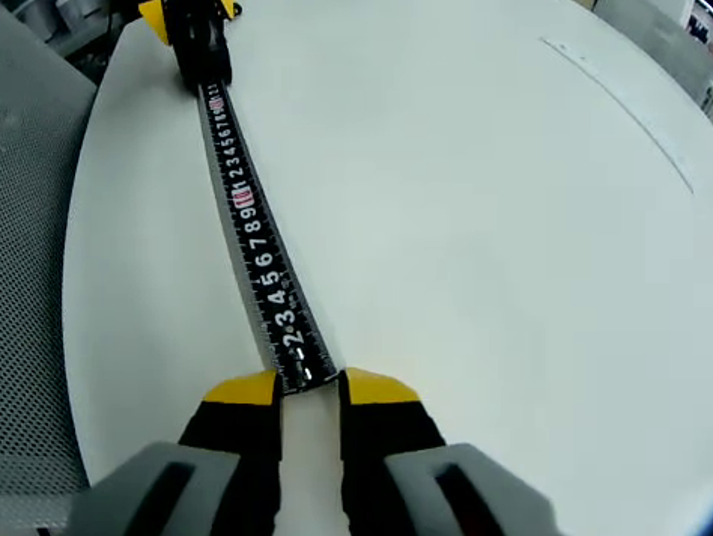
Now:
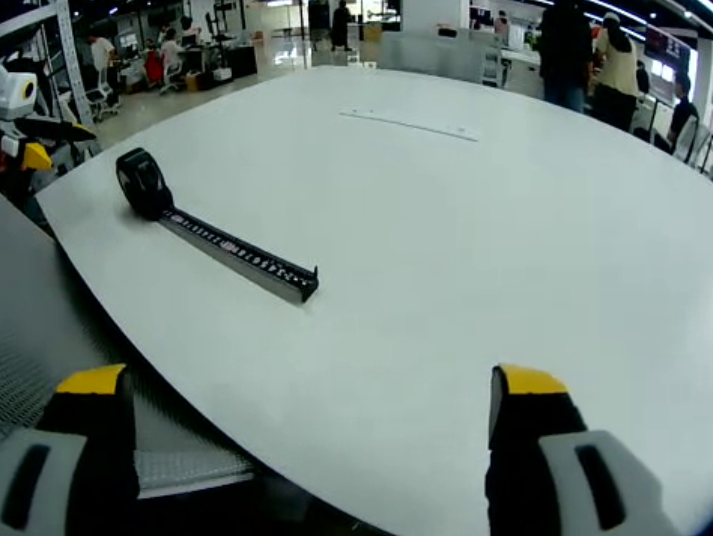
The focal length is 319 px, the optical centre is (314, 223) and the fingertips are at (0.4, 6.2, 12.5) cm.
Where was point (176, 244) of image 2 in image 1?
[195, 147]
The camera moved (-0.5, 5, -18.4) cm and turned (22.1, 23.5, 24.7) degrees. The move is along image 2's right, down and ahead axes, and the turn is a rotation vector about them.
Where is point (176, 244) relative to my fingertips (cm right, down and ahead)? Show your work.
Same point in image 1: (195, 147)
Lens distortion: small
With the camera's turn undone = (195, 147) rotated by (-22.1, -23.5, -24.7) degrees = (5, 377)
Disparity in x = 5 − 176 = -171 px
Pixels from centre = 5 − 314 = -309 px
Depth = (focal length × move right − pixels from centre × move ahead) ÷ disparity = (319 × (-0.5) − (-309) × (-18.4)) ÷ (-171) = (-159.5 − 5685.6) ÷ (-171) = -5845.1 ÷ (-171) = 34.2 cm
Right of the camera ≈ -15.9 cm
Down from the camera ≈ 2.5 cm
From the fingertips = (right, down, depth) − fingertips = (-15.9, 2.5, 34.2) − (0.4, 6.2, 12.5) = (-16.3, -3.7, 21.7) cm
Between the fingers? no
